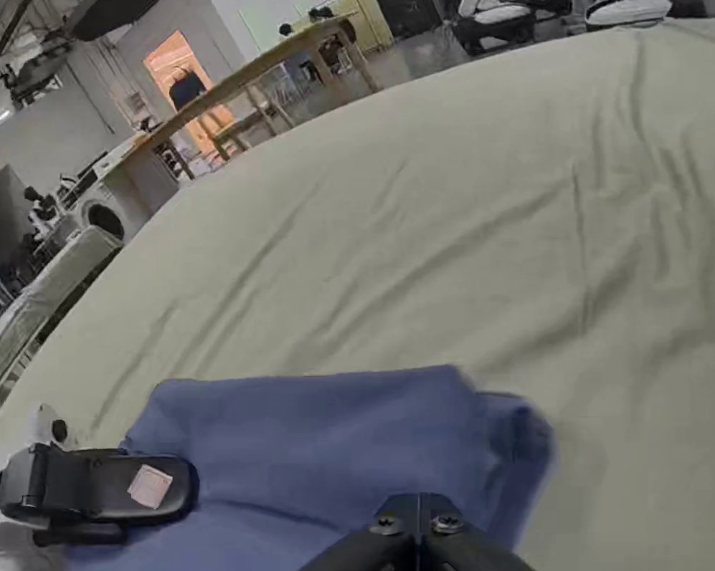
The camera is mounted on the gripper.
Prompt: Is pixel x=481, y=279 further back in the scene than pixel x=518, y=549? True or false?
Response: true

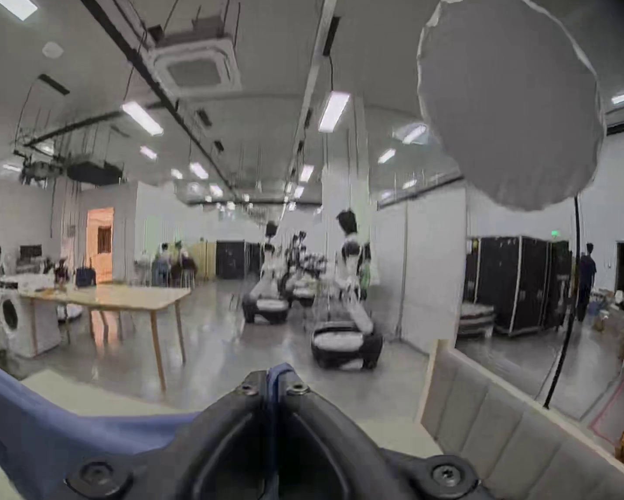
Prompt: Is pixel x=417, y=247 further back in the scene than pixel x=344, y=294? True or false?
Response: true

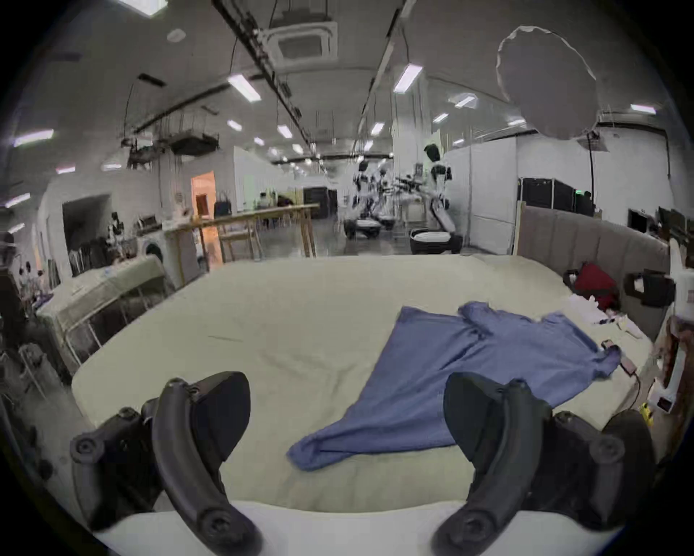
Prompt: Is pixel x=263, y=289 further back in the scene than pixel x=293, y=268? True or false?
Response: false

